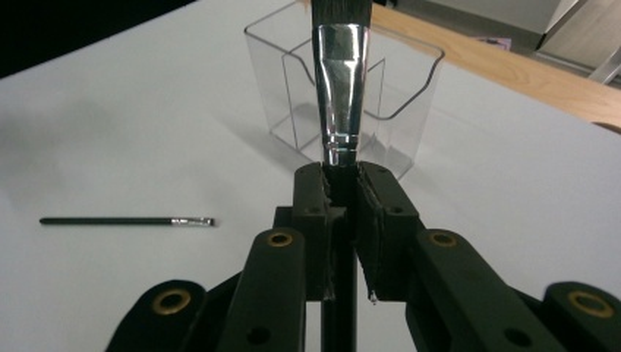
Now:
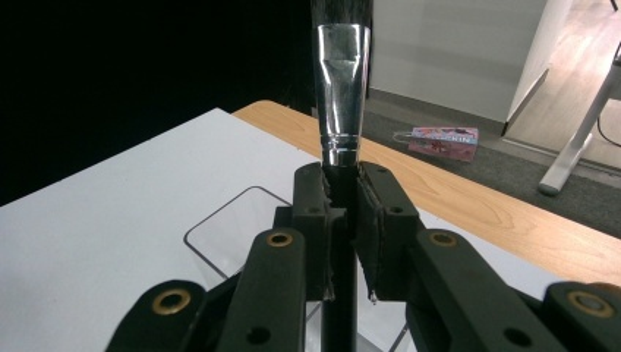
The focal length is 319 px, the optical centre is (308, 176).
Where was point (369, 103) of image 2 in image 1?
[397, 11]
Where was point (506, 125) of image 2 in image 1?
[543, 37]
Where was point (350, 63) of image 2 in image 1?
moved
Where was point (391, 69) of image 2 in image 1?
out of view
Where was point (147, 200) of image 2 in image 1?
[192, 51]
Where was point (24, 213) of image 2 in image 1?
[85, 60]
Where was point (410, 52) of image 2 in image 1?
out of view
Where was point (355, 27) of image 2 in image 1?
moved
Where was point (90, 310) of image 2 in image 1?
[157, 124]
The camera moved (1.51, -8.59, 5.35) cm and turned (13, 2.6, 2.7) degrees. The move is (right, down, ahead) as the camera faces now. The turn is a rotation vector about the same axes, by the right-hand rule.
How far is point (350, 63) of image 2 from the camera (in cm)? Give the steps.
Same point in image 1: it moved, so can't triangulate
Depth by eye ≈ 9.0 cm
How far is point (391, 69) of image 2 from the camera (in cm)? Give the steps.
Same point in image 1: out of view, so can't triangulate
Depth by eye ≈ 173.4 cm
